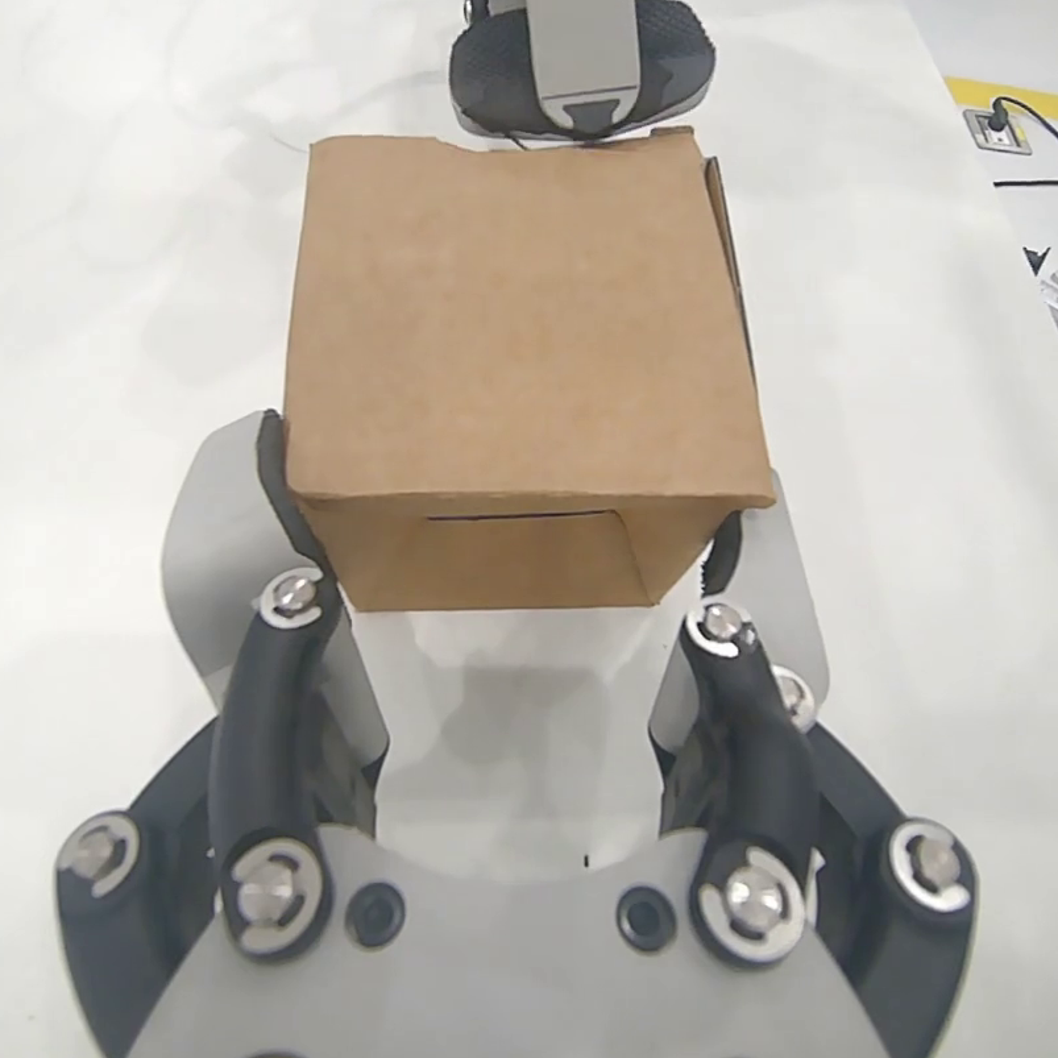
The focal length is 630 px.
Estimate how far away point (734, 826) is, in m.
0.06
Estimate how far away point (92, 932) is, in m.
0.06
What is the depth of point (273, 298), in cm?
21.2
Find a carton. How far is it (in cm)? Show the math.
Location: (519, 345)
Edge pixels: (285, 376), (753, 366)
Apparent size = √((753 − 285)² + (376 − 366)²) = 468 px
Physical size ≈ 8.3 cm
Depth = focal length × physical size ÷ apparent size = 630 × 8.3 ÷ 468 = 11.2 cm
